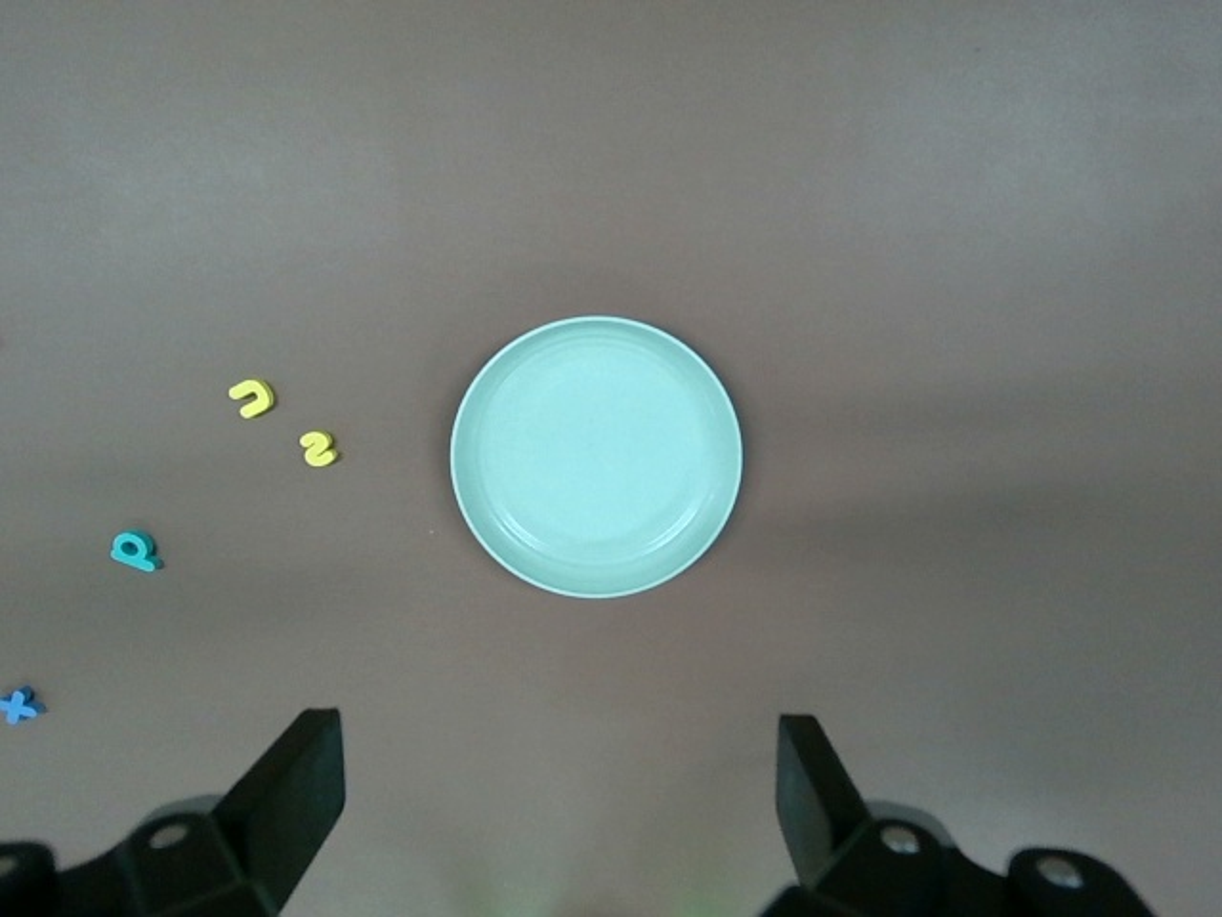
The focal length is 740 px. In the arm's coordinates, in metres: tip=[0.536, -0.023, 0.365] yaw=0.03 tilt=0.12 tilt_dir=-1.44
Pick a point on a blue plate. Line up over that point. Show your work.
Blue plate: pixel (596, 444)
Going straight down, the gripper lands at: (588, 427)
Offset right in the picture ≈ 0.007 m
Offset up in the picture ≈ -0.011 m
Picture right, in the arm's axes = (cos(yaw), sin(yaw)) = (cos(0.03), sin(0.03)) = (1.000, 0.030)
Picture up, in the arm's axes = (-sin(yaw), cos(yaw)) = (-0.030, 1.000)
Move = offset right × picture right + offset up × picture up = 0.007 × (1.000, 0.030) + (-0.011) × (-0.030, 1.000) = (0.007, -0.011) m
Goal = tip + move = (0.536, -0.023) + (0.007, -0.011) = (0.543, -0.034) m
Length of the move = √(0.007² + (-0.011)²) = 0.013 m
Already lined up (within 0.02 m)? 0.013 < 0.02, so yes
